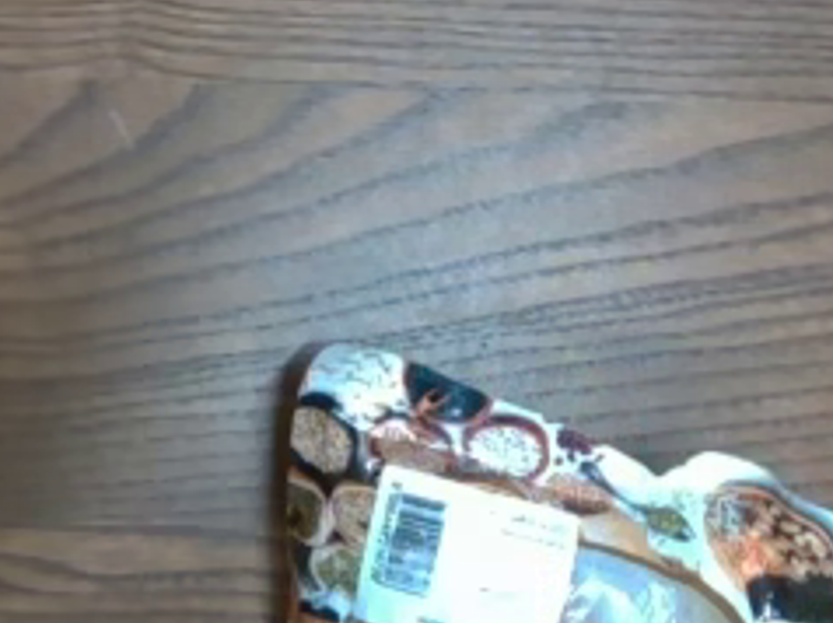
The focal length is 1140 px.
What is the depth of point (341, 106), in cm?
31.0
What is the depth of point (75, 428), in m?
0.307
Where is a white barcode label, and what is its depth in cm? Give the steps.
Location: (470, 547)
Edge pixels: (367, 542), (563, 595)
Size in the image = sqrt((563 - 367)^2 + (595 - 542)^2) = 203 px
Real size: about 4.8 cm
Distance = focal length * real size / size in the image = 1140 * 4.8 / 203 = 27.0 cm
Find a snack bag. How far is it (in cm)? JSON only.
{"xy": [572, 617], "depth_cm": 27.2}
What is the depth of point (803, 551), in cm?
28.3
